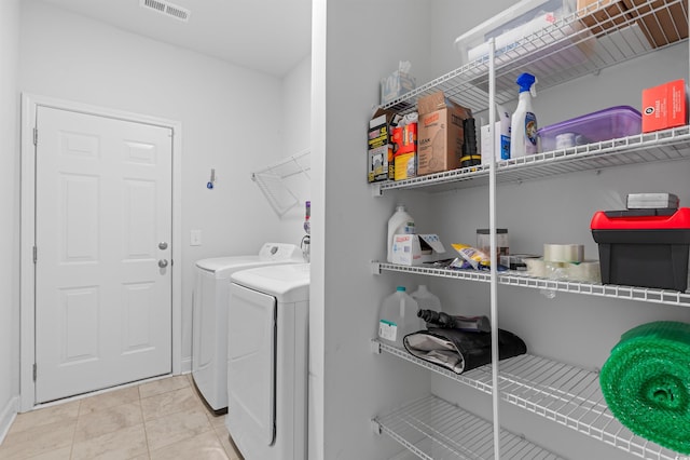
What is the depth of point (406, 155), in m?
1.338
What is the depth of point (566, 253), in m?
0.974
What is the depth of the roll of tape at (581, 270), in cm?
90.6
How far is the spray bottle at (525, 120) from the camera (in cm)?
102.6
